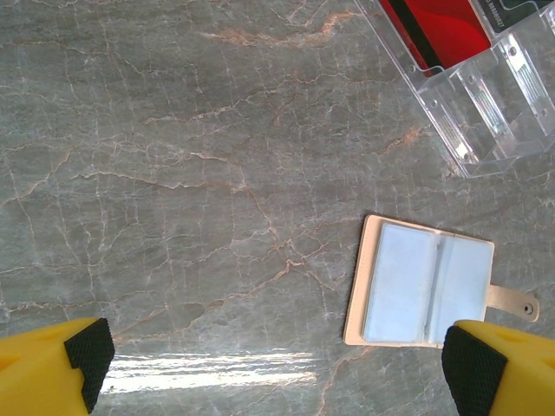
### Pick the farther one: the spot at column 170, row 70 or the spot at column 315, row 233.
spot at column 315, row 233

### Find the distance between the spot at column 25, row 324 and the spot at column 75, row 397. [centimetres] Round it. Leave out the unit.
15

### How far do you reckon the spot at column 197, row 339 is from the spot at column 24, row 335, in centimetres? Round it. Leave out the unit.
16

